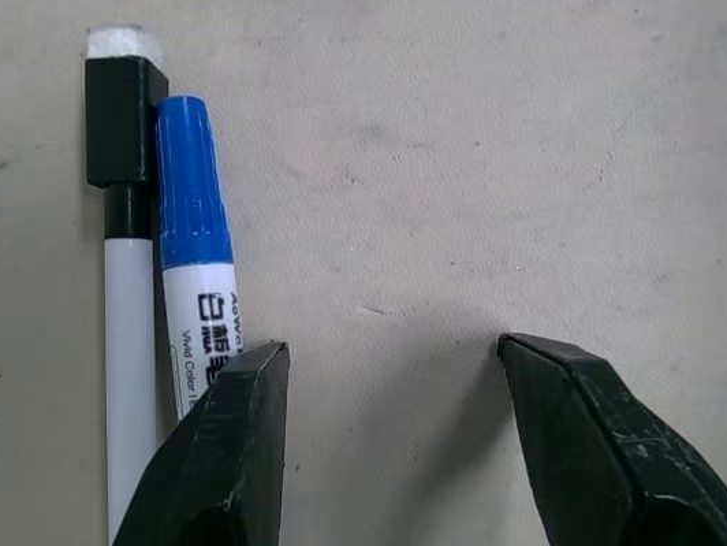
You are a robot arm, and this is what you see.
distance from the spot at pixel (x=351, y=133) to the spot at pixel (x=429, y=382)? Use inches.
Best guess: 2.1 inches.
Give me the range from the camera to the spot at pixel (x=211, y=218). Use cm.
Estimated at 10.0 centimeters.
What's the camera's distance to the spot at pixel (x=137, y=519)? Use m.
That's 0.059 meters.
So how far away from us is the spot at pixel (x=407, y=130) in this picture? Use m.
I'd say 0.114 meters.
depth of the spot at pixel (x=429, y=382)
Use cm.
The camera is 11.3 centimeters from the spot at pixel (x=429, y=382).
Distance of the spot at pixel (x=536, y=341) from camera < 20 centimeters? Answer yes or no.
yes
